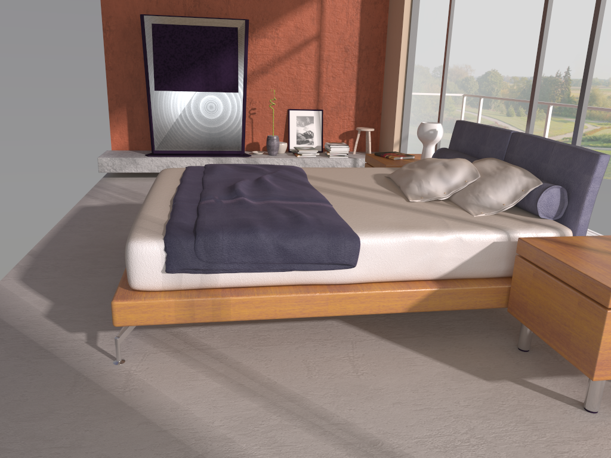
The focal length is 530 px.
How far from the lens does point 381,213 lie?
2.86 m

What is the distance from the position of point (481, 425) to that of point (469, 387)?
257 millimetres

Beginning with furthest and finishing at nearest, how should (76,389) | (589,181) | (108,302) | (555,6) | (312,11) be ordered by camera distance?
(555,6), (312,11), (108,302), (589,181), (76,389)

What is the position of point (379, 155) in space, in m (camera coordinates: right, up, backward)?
(0.68, 0.68, -4.85)

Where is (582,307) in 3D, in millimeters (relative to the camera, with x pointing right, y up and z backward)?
(1095, -311, -2096)

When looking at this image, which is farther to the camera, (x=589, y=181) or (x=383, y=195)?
(x=383, y=195)

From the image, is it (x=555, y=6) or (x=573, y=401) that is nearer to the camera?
(x=573, y=401)

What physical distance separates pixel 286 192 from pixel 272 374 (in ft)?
3.87

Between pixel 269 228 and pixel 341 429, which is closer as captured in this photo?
pixel 341 429

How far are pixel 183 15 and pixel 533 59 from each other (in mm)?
18180

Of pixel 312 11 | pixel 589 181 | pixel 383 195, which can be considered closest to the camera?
pixel 589 181

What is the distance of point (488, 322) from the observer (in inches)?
115

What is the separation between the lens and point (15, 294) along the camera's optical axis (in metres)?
3.07

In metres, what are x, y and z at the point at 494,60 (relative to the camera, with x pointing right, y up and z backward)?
(7.66, 6.82, -21.40)

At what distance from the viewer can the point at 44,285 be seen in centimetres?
321

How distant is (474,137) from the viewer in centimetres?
392

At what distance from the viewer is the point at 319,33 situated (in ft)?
21.9

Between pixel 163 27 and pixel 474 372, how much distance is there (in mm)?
5193

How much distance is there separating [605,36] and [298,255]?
21456mm

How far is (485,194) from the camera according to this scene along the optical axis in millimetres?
2981

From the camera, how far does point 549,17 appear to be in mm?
3749

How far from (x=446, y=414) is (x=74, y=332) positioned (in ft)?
5.97

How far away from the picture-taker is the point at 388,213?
2862 millimetres
